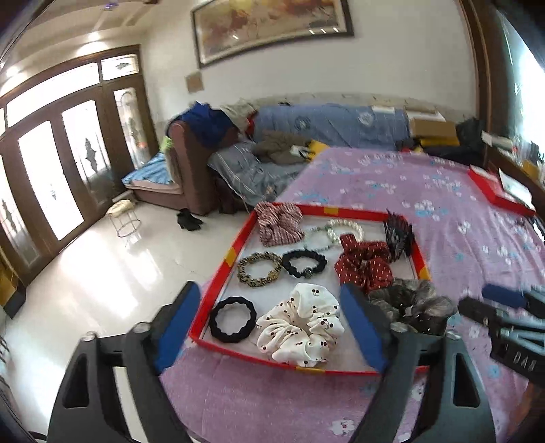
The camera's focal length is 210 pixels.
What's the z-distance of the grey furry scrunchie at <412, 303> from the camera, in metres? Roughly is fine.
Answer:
0.16m
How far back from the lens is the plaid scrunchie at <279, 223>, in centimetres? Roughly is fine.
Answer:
33cm
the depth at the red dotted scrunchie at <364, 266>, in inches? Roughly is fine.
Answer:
10in
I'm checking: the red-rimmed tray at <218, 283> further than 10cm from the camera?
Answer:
yes
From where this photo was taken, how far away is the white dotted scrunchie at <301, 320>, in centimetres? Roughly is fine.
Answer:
18cm
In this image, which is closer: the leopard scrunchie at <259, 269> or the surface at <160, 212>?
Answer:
the leopard scrunchie at <259, 269>
